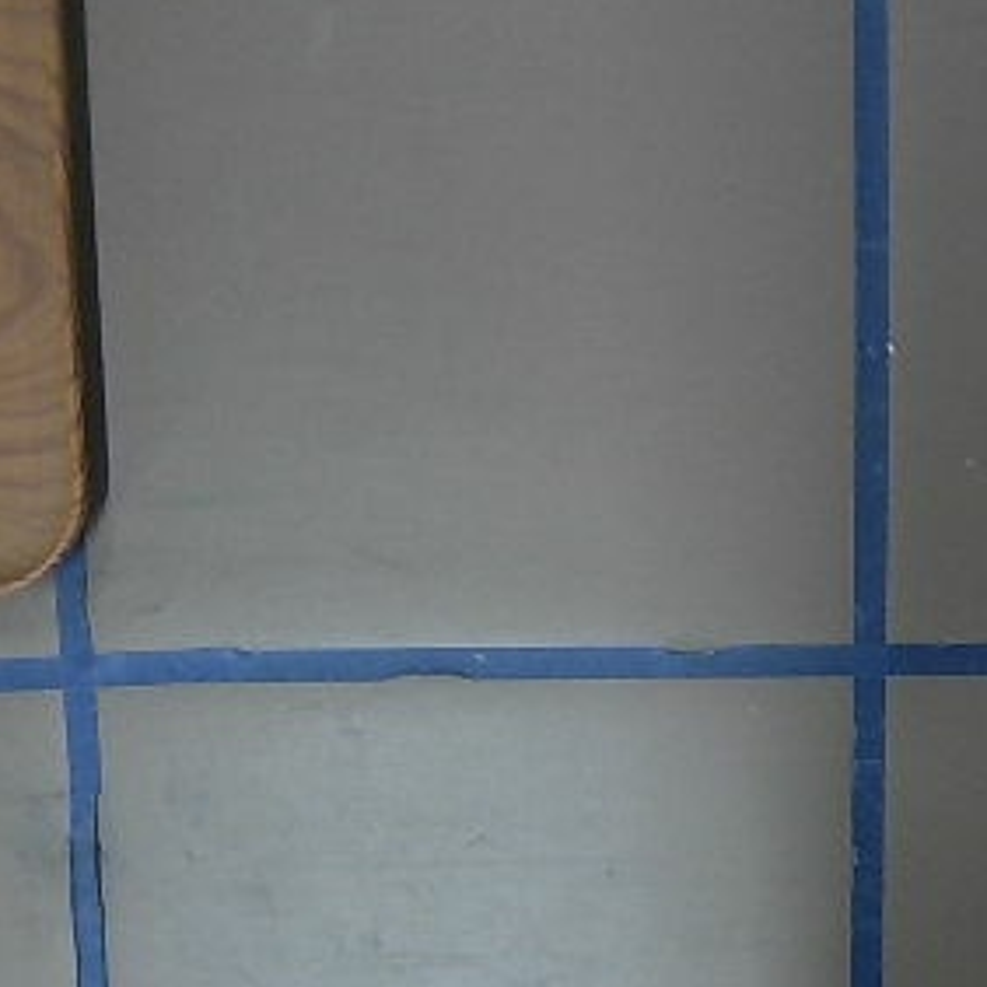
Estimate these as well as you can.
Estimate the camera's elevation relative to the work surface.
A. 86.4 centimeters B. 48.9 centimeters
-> B
